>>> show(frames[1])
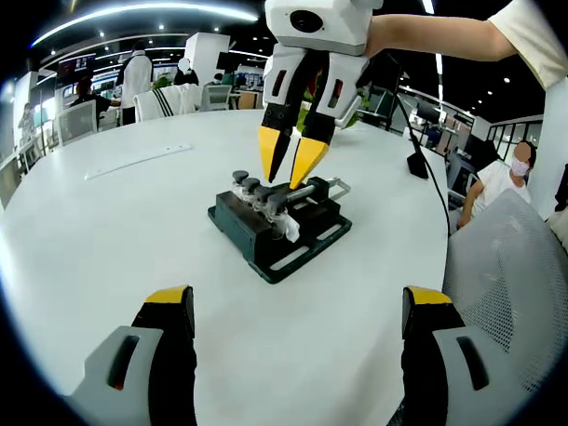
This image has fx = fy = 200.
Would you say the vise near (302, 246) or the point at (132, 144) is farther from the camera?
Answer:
The point at (132, 144)
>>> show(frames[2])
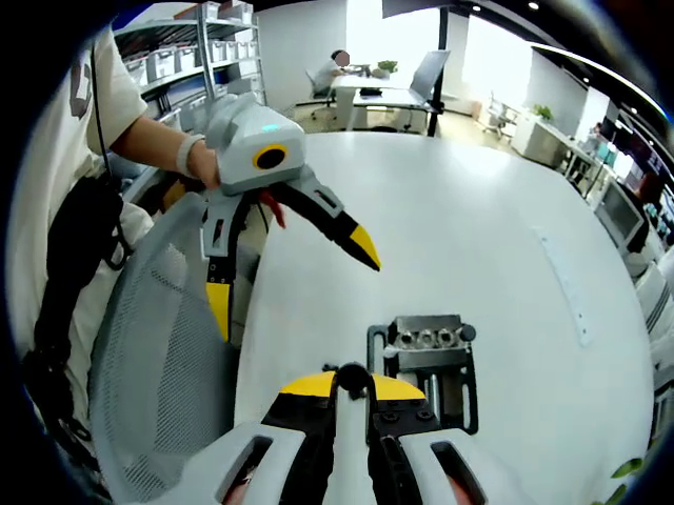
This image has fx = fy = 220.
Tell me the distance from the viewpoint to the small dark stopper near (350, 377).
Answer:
~11.7 cm
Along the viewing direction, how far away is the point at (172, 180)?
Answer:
~110.9 cm
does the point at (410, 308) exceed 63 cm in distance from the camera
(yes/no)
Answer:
No
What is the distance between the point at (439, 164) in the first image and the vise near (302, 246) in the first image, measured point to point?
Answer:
~111.1 cm
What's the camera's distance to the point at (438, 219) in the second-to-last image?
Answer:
~32.8 cm
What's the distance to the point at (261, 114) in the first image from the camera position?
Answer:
~98.2 cm
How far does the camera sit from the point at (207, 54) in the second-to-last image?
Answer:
~293.4 cm
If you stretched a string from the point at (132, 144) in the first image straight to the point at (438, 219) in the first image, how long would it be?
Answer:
~83.3 cm
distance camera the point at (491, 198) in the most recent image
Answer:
~44.6 cm
